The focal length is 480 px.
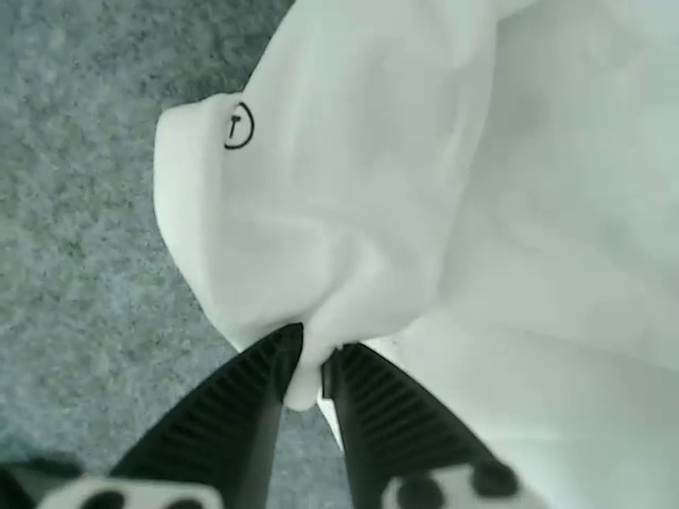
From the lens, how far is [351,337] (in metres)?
0.130

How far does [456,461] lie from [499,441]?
0.273 ft

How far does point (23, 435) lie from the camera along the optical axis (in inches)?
6.58

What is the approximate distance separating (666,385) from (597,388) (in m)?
0.021

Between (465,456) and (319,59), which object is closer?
(465,456)

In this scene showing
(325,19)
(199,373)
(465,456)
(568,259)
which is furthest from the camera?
(199,373)

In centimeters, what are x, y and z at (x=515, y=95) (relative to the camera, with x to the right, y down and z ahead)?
(4.6, -4.2, 12.6)

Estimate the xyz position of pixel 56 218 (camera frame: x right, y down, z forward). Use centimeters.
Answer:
(-8.4, -1.1, 14.3)

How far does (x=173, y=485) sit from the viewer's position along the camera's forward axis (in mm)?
77

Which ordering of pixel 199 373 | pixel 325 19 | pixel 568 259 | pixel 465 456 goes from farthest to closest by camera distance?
pixel 199 373 > pixel 568 259 > pixel 325 19 > pixel 465 456

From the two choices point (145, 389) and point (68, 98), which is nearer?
point (68, 98)

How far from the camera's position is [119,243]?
0.145 meters

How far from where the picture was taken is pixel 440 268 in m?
0.137

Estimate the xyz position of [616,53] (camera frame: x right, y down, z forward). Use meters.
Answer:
(0.072, -0.053, 0.125)

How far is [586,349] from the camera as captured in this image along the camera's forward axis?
14.7cm

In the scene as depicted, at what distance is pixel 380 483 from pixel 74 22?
0.134 metres

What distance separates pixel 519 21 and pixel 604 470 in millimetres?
139

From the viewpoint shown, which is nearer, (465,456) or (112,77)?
(465,456)

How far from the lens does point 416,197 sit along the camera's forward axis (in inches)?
5.06

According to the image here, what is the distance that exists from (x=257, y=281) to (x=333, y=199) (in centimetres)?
3.1

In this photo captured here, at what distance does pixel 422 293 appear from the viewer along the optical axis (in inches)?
5.37

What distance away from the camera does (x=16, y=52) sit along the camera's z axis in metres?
0.129

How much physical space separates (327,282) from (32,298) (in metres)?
0.096
